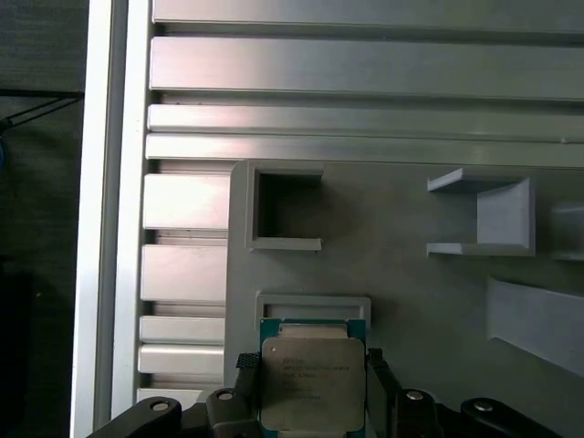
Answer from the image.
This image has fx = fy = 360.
further back: the grey tray @ (x=411, y=301) or the cpu @ (x=313, y=381)	the grey tray
camera depth of the point at (x=113, y=316)	204 millimeters
camera depth of the point at (x=515, y=15)	207 millimeters
the cpu @ (x=313, y=381) ↔ the grey tray @ (x=411, y=301) distance	77 millimeters
real distance the point at (x=443, y=318) to the point at (x=38, y=113)	1176 millimeters
